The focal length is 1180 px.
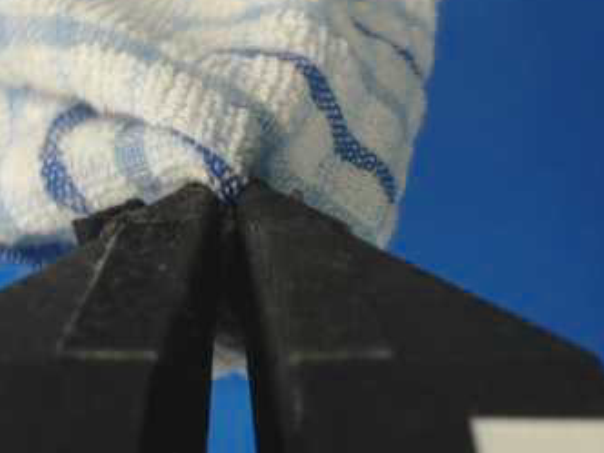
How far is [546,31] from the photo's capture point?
0.385m

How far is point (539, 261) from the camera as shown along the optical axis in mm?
363

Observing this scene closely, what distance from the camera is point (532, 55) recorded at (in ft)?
1.253

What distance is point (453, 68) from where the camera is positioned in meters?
0.377

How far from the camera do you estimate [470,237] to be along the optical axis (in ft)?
1.193

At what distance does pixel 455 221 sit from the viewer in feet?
1.195

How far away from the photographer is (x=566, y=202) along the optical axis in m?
0.369

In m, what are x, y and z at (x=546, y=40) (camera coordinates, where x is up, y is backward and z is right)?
(0.060, -0.384, 0.079)

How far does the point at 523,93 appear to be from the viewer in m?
0.378

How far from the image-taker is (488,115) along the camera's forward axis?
1.227ft

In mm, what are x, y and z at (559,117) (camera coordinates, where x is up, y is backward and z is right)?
(34, -377, 81)
